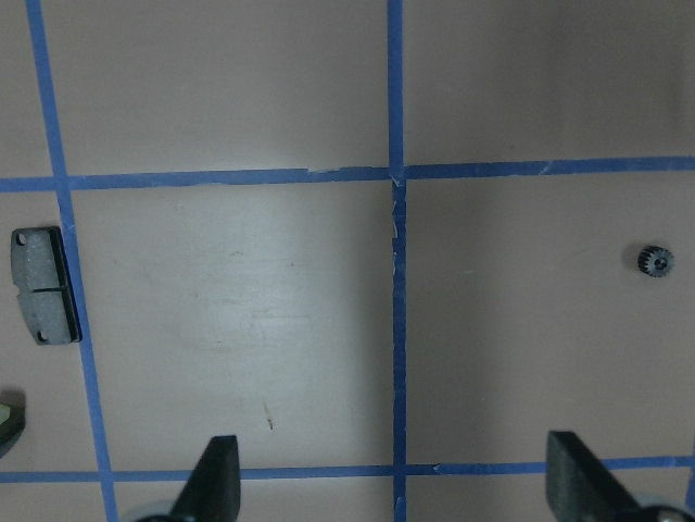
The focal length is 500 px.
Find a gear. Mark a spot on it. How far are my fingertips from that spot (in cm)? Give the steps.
Where the fingertips would meet: pixel (389, 443), depth ≈ 16.0 cm
Gear: pixel (655, 261), depth ≈ 36.7 cm
Ahead = object depth - fingertip depth = 36.7 - 16.0 = 20.7 cm
Right of the fingertips ≈ 21.0 cm
Down from the fingertips ≈ -5.9 cm
Total distance = √(ahead² + right² + down²) = √(20.7² + 21.0² + (-5.9)²) = 30.1 cm
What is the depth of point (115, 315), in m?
0.38
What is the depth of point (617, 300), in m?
0.38
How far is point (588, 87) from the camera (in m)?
0.34
